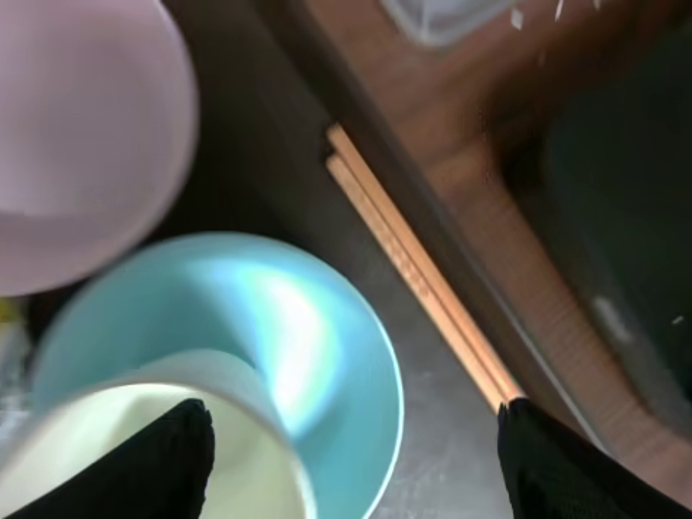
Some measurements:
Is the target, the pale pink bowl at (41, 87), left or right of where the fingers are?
left

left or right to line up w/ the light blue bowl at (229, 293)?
left

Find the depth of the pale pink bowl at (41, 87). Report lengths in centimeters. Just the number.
19

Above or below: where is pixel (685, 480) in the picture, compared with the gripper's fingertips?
below

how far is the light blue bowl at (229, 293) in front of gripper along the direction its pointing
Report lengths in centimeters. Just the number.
8

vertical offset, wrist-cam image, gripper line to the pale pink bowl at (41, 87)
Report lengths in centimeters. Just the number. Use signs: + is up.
5

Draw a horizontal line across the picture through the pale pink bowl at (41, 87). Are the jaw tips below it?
yes

